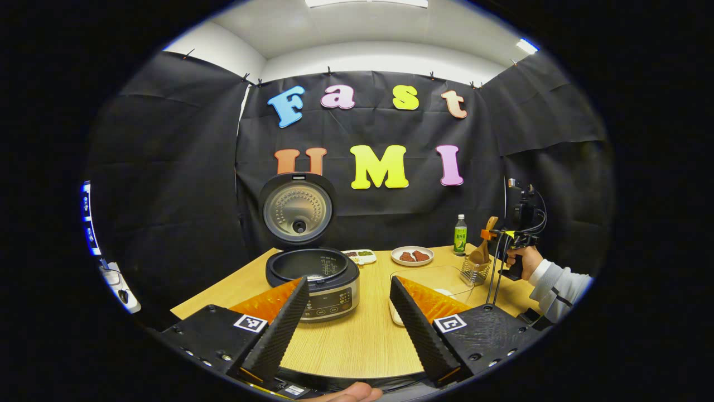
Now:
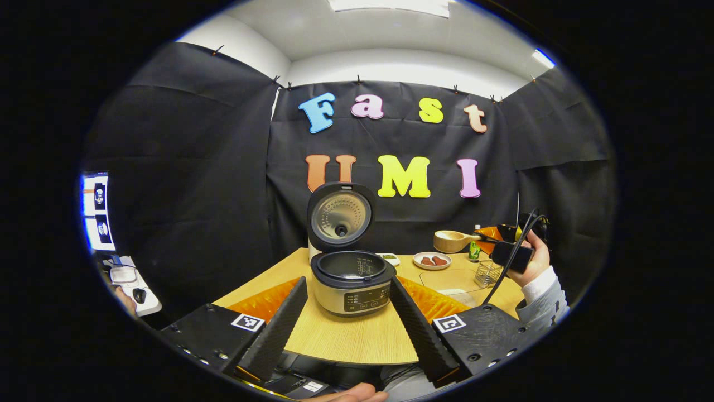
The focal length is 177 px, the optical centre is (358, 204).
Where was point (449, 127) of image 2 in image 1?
[426, 113]
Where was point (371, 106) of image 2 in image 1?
[341, 96]
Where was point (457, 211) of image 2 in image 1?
[439, 201]
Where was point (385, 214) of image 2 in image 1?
[360, 208]
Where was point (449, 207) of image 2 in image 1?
[430, 197]
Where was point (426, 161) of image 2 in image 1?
[402, 149]
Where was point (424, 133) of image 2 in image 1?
[399, 121]
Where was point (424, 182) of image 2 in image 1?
[401, 171]
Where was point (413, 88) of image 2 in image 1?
[386, 76]
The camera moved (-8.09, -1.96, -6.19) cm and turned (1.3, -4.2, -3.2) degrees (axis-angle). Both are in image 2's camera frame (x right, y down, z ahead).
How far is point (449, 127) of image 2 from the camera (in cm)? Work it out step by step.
In image 1: (426, 113)
Lens distortion: too large to triangulate
Depth by eye ≈ 102.5 cm
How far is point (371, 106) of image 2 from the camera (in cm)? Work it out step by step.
In image 1: (341, 96)
Lens distortion: too large to triangulate
Depth by eye ≈ 103.6 cm
